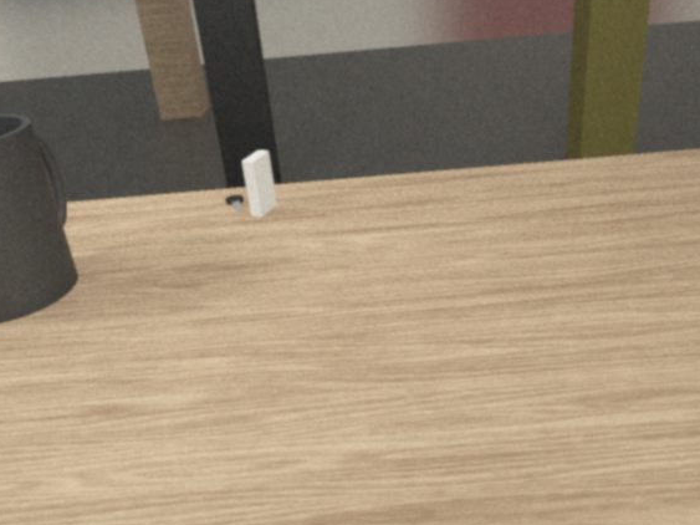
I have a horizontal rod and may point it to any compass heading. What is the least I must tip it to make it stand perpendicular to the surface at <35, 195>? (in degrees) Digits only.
0

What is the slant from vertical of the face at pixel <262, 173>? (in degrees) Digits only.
0

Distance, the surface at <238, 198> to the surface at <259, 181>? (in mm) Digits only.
60

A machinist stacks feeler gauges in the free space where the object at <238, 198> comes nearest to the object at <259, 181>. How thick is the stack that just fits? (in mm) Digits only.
15

